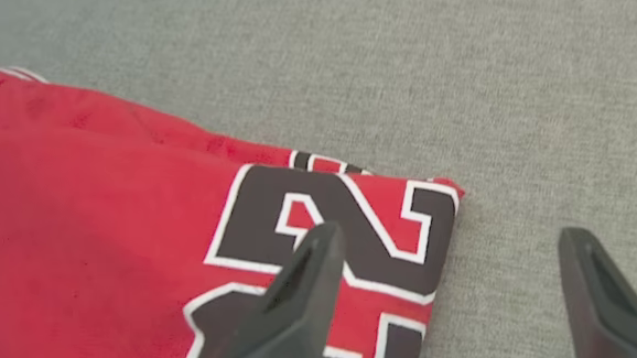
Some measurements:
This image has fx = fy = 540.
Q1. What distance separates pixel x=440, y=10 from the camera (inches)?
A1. Approx. 9.7 inches.

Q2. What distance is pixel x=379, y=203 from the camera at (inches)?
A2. Approx. 7.0 inches.

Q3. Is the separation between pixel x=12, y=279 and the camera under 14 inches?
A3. Yes.

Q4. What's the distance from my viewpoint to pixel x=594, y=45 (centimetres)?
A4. Approx. 21.0 centimetres.

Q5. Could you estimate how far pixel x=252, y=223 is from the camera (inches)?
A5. Approx. 7.2 inches.

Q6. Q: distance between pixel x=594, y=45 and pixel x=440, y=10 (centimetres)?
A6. Approx. 7.2 centimetres.

